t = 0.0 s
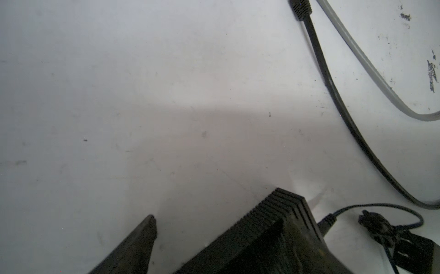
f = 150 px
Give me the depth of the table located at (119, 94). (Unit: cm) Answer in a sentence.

It's roughly 10.0 cm from the lens.

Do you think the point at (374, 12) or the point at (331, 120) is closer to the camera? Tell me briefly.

the point at (331, 120)

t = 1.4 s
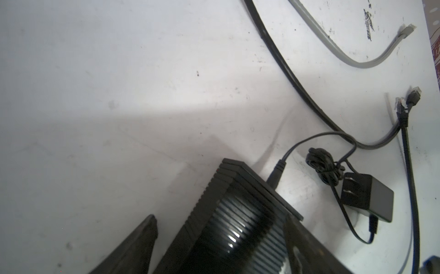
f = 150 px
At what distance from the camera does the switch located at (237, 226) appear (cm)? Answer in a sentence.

It's 9.2 cm away.

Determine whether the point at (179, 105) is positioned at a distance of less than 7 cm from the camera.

No

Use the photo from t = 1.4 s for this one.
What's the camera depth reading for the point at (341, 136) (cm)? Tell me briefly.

Looks like 18.3 cm.

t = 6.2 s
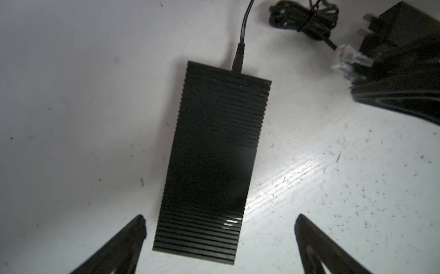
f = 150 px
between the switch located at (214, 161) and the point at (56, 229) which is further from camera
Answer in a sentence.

The point at (56, 229) is the farther one.

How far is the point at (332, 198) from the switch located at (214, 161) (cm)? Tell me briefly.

Close to 12.5 cm.

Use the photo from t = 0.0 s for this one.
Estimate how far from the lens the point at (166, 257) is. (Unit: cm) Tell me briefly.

9.9 cm.

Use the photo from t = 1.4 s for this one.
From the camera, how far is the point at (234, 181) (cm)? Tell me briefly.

9.4 cm or so.

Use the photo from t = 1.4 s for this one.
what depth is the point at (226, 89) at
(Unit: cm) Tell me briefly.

Roughly 12.6 cm from the viewpoint.

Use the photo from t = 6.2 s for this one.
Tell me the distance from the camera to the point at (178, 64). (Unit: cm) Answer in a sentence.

It's about 14.1 cm away.

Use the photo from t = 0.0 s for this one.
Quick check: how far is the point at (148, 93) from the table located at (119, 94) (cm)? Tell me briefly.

~1.8 cm

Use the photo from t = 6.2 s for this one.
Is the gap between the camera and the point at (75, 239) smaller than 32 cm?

Yes

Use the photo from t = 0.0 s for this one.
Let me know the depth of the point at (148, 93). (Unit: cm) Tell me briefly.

10.6 cm.

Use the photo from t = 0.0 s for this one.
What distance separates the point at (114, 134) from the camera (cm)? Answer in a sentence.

It's roughly 9.7 cm from the lens.

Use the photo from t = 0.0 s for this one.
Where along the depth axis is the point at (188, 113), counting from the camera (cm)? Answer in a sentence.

It's about 11.2 cm away.

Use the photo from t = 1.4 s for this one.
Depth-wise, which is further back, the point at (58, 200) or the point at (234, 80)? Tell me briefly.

The point at (234, 80), by depth.

